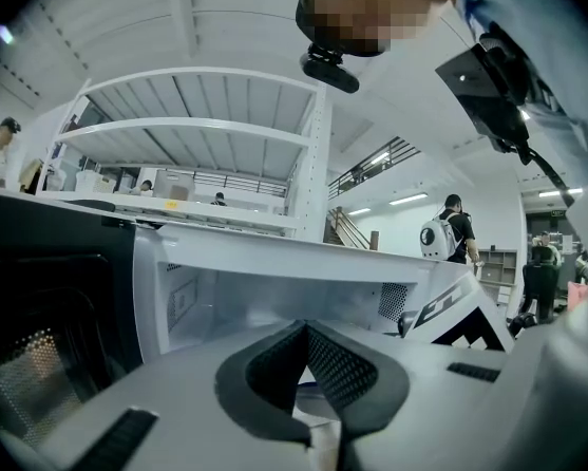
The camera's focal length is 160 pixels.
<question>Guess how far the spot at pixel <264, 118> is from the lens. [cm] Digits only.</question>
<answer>109.5</answer>
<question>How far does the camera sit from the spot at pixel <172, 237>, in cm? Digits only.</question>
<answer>10.5</answer>
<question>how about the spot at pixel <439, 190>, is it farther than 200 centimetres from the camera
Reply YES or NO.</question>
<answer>YES.</answer>
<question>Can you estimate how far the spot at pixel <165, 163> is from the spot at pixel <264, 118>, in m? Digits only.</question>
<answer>0.862</answer>
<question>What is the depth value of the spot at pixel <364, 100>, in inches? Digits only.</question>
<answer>56.8</answer>
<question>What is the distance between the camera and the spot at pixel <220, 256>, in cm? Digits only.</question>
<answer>11.3</answer>
